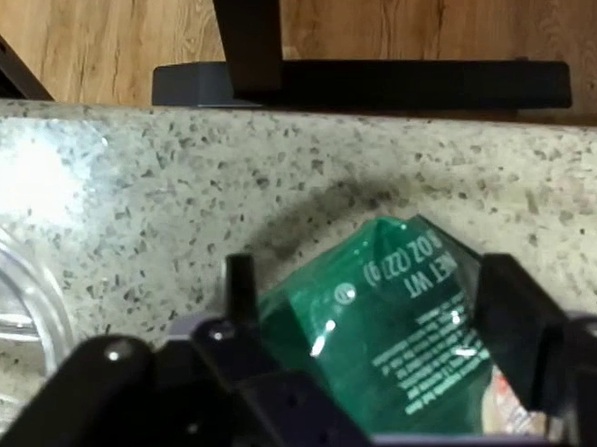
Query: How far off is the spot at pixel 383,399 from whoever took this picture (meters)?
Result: 0.163 m
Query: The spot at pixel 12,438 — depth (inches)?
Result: 3.6 in
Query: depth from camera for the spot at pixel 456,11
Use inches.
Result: 47.9 in
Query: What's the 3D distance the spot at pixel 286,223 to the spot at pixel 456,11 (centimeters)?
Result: 109.1 cm
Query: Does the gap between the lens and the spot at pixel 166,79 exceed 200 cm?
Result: no
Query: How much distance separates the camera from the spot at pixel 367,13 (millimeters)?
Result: 1214 mm
